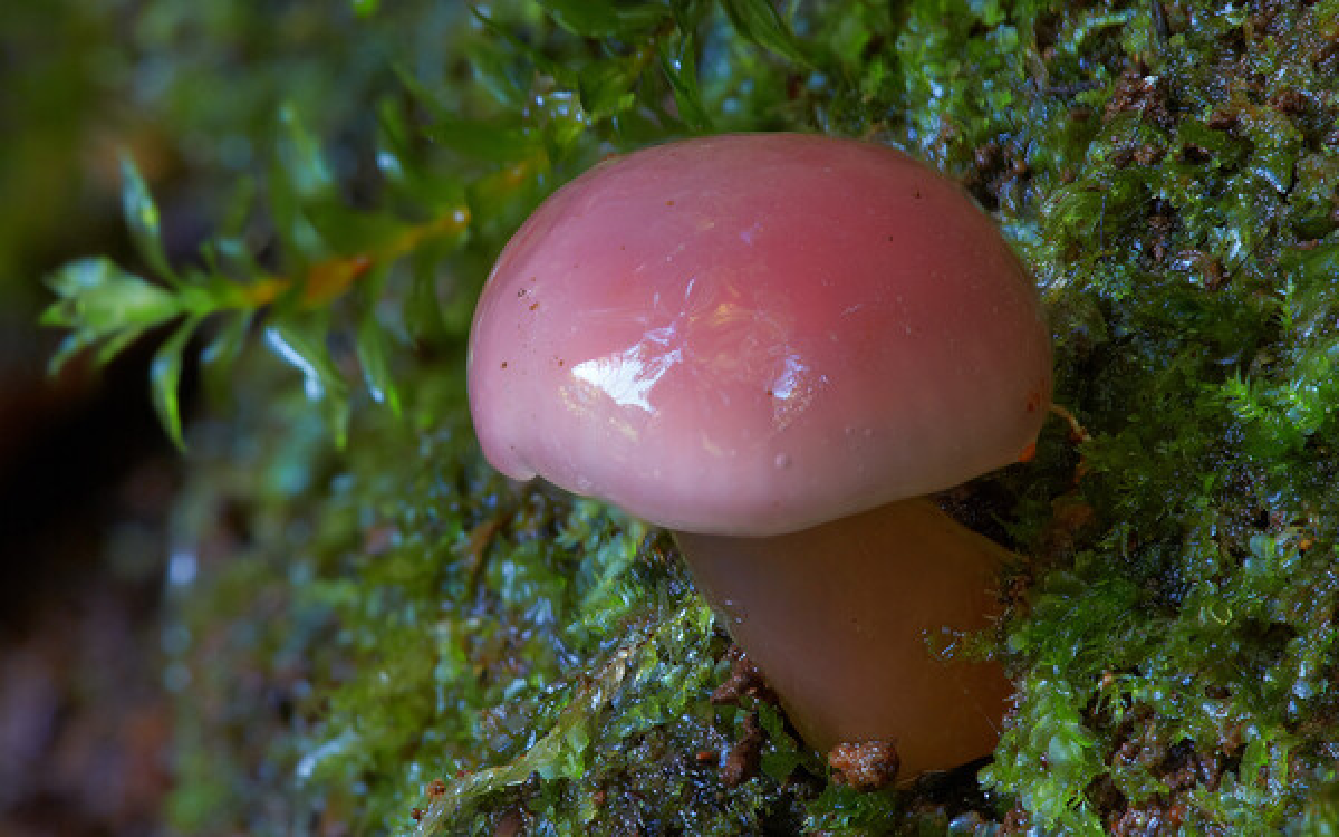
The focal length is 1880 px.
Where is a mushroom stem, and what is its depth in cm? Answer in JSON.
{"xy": [869, 628], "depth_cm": 6.2}
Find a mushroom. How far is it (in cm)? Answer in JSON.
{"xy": [786, 407], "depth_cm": 5.4}
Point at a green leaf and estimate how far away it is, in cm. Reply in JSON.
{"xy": [376, 349], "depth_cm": 7.9}
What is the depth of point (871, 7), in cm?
7.6
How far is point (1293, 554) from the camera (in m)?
0.059
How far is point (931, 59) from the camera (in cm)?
7.4
